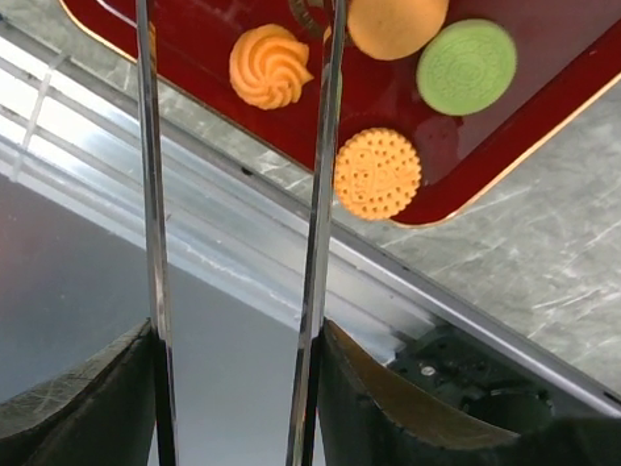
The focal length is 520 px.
### Interpolating halfway from the dotted orange cookie seen at <379, 166> toward the orange swirl cookie seen at <267, 61>, is the new point to the right or left of where you started?
[A] right [B] left
B

### If you stuck a marker halfway between the orange swirl cookie seen at <267, 61> and the green cookie seen at <470, 63>, which side of the marker would the green cookie seen at <470, 63> be on, right or left?
[A] right [B] left
A

### If air were blown at the green cookie seen at <470, 63> from the outside inward toward the photo's middle, which way would the green cookie seen at <470, 63> be pushed, right or left?
[A] left [B] right
A

### After turning this image 90 degrees to the right, is the red rectangular tray seen at <583, 15> in the top or bottom half?
[A] top [B] bottom
B

